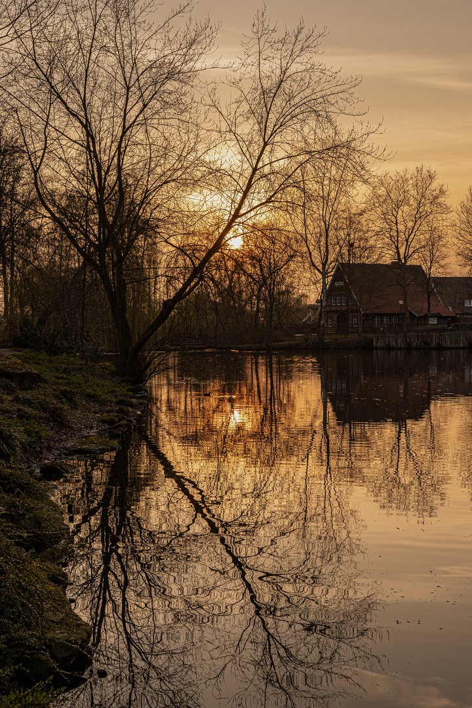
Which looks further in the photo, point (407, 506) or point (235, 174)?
point (235, 174)

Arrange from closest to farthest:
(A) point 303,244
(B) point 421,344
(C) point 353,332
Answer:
(A) point 303,244
(B) point 421,344
(C) point 353,332

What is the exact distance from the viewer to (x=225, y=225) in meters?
15.5

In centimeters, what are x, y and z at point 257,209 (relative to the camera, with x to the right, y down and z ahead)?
(52, -342, 1542)

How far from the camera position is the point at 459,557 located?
21.1ft

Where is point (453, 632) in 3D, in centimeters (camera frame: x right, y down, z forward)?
(164, 210, 492)

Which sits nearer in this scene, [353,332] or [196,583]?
[196,583]

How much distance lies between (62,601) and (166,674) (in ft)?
3.72

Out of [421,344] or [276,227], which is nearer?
[276,227]

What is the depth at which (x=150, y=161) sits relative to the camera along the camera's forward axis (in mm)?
17531

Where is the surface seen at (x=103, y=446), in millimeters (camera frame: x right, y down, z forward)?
(-2472, 1715, 12148)

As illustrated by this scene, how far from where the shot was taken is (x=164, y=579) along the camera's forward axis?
602 cm

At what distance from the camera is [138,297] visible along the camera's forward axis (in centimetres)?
2402

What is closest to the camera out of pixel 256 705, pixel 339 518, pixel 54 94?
pixel 256 705

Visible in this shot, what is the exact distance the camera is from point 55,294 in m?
17.9

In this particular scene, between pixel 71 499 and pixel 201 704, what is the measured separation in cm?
489

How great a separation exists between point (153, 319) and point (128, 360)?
161 centimetres

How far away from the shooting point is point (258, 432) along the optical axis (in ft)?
46.6

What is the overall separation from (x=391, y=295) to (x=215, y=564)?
222 feet

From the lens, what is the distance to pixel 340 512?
7.97 m

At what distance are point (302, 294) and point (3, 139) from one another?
36.0 ft

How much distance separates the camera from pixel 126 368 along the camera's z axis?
21.6 m

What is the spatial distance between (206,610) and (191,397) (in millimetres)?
16182
